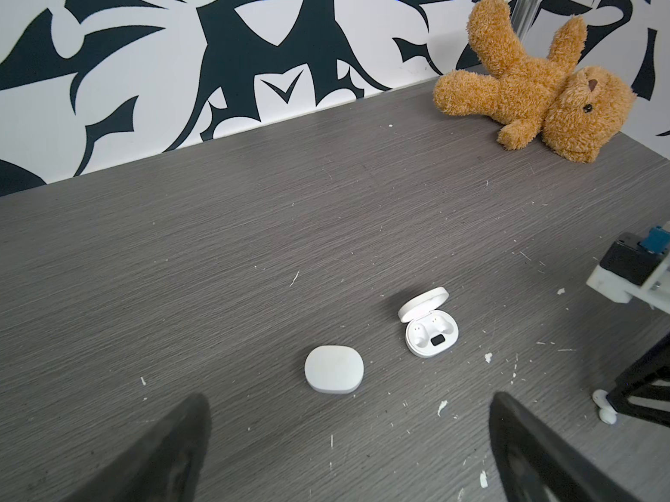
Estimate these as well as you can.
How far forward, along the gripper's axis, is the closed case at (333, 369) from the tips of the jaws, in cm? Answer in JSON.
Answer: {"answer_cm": 14.5}
